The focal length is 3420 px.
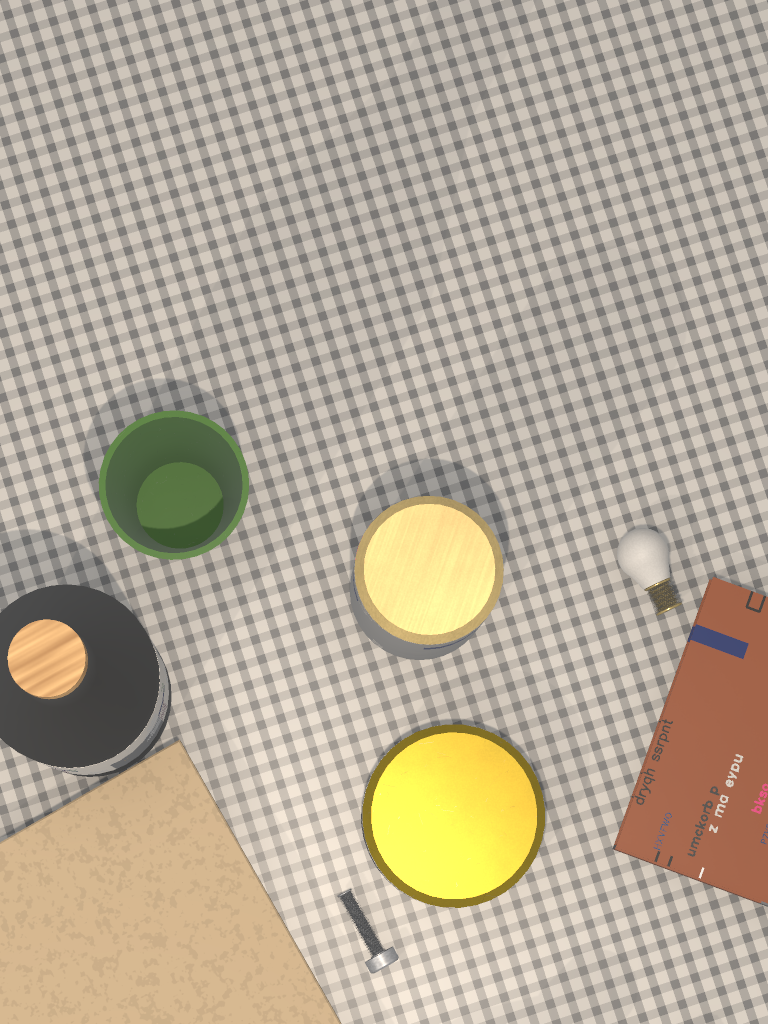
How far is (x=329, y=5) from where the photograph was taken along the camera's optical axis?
1656 mm

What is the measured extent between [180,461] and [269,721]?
130 mm

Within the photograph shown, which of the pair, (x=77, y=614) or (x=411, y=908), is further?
(x=411, y=908)

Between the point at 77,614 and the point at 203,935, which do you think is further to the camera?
the point at 203,935

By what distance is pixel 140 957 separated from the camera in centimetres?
158.3

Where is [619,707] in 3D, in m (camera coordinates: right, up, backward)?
(0.112, -0.093, -1.625)

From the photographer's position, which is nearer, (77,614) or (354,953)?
(77,614)

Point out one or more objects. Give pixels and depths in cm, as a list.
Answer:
- bolt (369, 936): 160.1 cm

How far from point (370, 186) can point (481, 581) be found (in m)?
0.239

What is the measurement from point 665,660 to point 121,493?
27.1 cm

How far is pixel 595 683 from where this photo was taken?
5.334 feet

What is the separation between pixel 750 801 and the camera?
1.608 m

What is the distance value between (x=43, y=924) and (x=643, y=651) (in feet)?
1.019

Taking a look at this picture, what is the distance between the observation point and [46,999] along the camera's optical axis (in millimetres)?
1579

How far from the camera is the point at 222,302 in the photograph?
164.0 centimetres

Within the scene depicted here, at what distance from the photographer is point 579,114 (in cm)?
165.4

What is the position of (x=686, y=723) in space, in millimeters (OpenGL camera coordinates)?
(142, -100, -1611)

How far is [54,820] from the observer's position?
1.588 m
